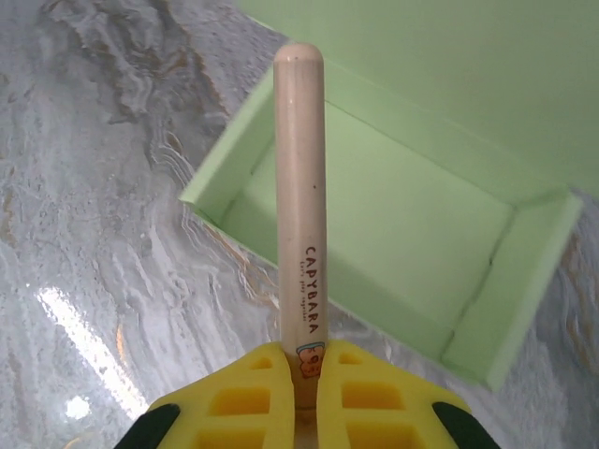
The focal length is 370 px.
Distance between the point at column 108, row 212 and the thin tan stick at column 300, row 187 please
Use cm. Close to 17.4 cm.
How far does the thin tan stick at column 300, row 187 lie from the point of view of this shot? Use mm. The depth is 76 mm.
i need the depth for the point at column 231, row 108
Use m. It's about 0.221 m away.
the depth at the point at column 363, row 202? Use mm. Estimated at 211 mm.
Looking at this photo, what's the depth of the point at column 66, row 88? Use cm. The camera is 22.3 cm from the point at column 66, row 88.
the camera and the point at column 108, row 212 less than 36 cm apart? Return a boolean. true
